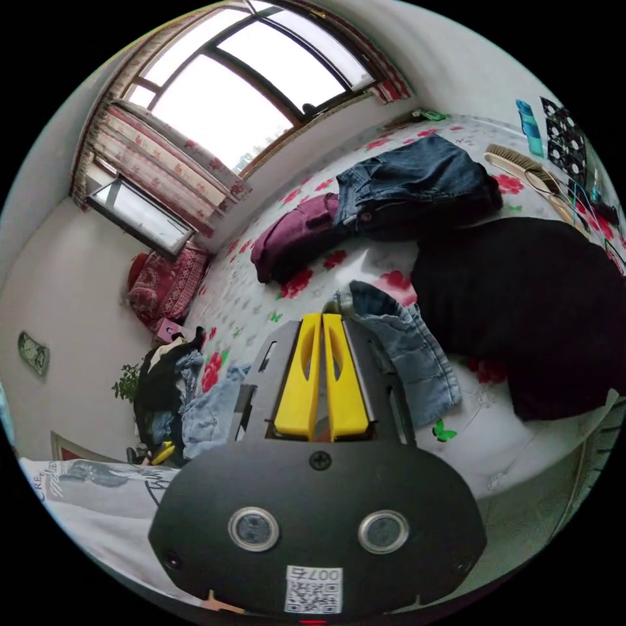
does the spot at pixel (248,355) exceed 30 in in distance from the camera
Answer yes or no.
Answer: No
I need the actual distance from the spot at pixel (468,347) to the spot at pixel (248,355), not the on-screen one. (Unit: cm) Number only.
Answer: 54.6
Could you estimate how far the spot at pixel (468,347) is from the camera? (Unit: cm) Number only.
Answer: 19.3
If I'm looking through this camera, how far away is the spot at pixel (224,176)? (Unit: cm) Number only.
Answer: 113.2
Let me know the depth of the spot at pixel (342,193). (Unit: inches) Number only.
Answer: 17.0
